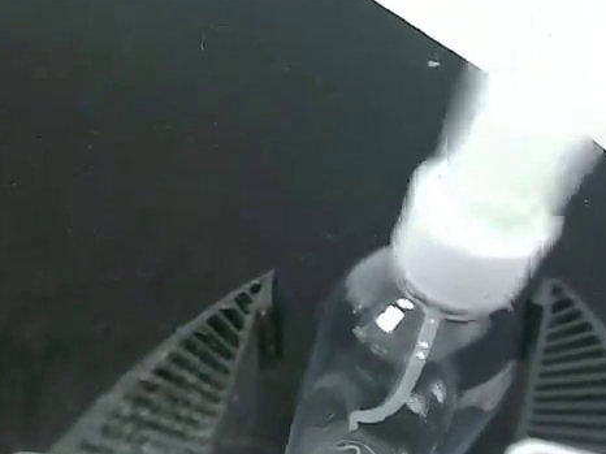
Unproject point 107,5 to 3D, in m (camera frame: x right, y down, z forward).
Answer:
(-0.108, -0.123, 0.328)

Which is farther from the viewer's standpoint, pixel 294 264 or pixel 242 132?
pixel 242 132

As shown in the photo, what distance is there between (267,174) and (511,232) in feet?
0.550

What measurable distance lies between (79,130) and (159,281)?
89 mm

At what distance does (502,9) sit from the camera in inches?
13.81

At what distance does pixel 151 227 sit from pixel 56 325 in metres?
0.049

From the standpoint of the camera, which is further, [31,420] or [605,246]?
[605,246]

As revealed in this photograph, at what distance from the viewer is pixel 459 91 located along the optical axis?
0.330 metres

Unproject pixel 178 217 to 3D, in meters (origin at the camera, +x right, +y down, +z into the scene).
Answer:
(-0.048, -0.004, 0.233)

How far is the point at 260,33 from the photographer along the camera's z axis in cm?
33.4

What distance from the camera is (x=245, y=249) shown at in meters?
0.226

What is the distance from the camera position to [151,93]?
0.283m

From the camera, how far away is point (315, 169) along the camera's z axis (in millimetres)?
261

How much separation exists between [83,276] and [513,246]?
0.522 feet

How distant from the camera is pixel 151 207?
0.768 ft

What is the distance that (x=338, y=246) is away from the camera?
0.769 ft

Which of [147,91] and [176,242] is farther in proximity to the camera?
[147,91]

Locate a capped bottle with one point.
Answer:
(384, 402)
